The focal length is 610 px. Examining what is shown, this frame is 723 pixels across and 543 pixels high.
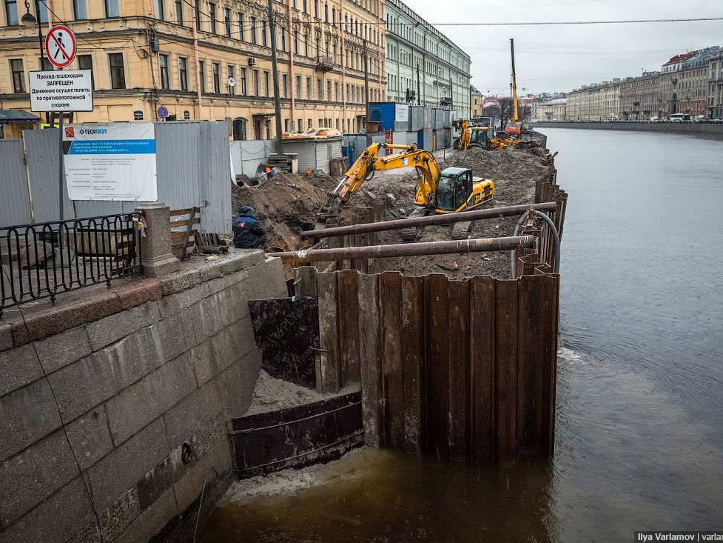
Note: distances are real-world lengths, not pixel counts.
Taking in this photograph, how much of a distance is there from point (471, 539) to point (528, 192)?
27.2 m

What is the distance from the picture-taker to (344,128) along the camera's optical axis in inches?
2418

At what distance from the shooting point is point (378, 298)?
7.59 m

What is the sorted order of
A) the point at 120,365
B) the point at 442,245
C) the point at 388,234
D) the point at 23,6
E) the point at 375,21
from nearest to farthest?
the point at 120,365, the point at 442,245, the point at 388,234, the point at 23,6, the point at 375,21

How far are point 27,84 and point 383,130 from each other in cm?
2863

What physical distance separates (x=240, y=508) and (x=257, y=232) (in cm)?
393

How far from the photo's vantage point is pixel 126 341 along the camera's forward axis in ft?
20.1

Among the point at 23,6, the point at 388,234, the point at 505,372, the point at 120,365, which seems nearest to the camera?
the point at 120,365

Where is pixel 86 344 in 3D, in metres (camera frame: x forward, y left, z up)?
(5.66, 2.57, -0.68)

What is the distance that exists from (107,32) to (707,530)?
107 ft

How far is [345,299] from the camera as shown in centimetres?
783

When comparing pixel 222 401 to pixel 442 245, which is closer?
pixel 222 401

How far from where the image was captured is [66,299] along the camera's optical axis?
6063 millimetres

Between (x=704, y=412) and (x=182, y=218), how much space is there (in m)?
9.03

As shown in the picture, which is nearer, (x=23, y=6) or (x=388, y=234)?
(x=388, y=234)

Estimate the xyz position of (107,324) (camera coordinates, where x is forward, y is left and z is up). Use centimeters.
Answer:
(594, 250, -52)

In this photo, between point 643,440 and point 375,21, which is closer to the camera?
point 643,440

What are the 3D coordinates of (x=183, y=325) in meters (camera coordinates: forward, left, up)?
(7.03, 2.06, -0.63)

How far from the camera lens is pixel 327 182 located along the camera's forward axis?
28184 mm

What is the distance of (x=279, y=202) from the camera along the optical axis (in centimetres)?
2130

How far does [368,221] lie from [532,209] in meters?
5.12

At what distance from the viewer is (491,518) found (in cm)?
710

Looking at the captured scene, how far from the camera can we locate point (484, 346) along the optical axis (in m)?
7.23
